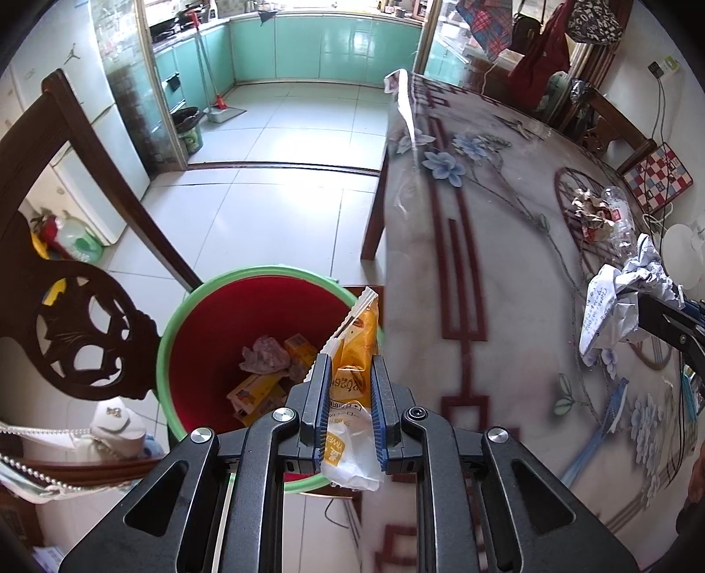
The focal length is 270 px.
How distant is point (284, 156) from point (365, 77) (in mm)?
1389

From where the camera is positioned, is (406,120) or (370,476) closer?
(370,476)

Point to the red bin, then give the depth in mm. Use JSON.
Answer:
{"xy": [220, 335], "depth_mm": 326}

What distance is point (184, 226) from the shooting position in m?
1.121

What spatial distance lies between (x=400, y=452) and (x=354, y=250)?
1079 millimetres

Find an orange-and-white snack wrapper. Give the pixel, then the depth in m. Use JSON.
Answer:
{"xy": [355, 353], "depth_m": 0.116}

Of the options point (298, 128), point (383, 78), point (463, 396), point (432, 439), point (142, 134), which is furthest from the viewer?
point (383, 78)

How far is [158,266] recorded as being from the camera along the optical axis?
40.01 inches

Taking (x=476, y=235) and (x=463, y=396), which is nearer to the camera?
(x=463, y=396)

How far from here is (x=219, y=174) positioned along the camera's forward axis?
1295mm

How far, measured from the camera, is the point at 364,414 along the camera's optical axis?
0.102 m

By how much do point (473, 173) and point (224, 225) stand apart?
1.125 m

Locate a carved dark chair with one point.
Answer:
(83,335)

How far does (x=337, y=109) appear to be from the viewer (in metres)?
1.706

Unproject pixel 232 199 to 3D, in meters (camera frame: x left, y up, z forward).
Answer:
(0.575, 0.451, 1.211)

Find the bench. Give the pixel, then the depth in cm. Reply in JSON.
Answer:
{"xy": [507, 273], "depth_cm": 22.7}

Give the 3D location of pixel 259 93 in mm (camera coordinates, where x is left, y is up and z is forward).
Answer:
(770, 1722, 1820)

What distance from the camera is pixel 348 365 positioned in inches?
4.45

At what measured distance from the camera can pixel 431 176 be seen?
0.278 meters

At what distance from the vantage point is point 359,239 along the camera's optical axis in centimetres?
115.4

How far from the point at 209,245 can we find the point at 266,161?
609mm
